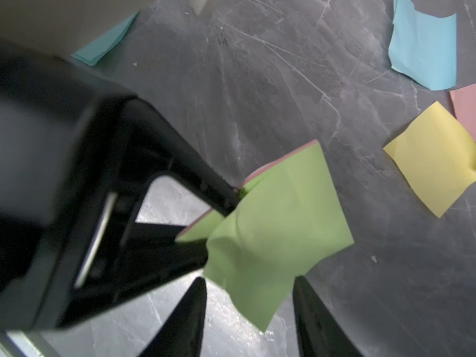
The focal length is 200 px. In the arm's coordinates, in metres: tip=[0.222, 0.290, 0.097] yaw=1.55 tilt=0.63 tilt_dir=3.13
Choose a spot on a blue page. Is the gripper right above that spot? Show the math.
Blue page: pixel (422, 50)
Where the gripper would land: (244, 252)
Offset right in the image ≈ 0.175 m
Offset up in the image ≈ 0.182 m
Image right, in the arm's axes = (cos(yaw), sin(yaw)) = (cos(1.55), sin(1.55)) = (0.021, 1.000)
Image up, in the arm's axes = (-sin(yaw), cos(yaw)) = (-1.000, 0.021)
Move = offset right × image right + offset up × image up = 0.175 × (0.021, 1.000) + 0.182 × (-1.000, 0.021) = (-0.178, 0.179) m
Goal = tip + move = (0.222, 0.290) + (-0.178, 0.179) = (0.044, 0.469) m
Length of the move = √((-0.178)² + 0.179²) = 0.252 m
Lined up (within 0.02 m)? 0.252 ≥ 0.02, so no
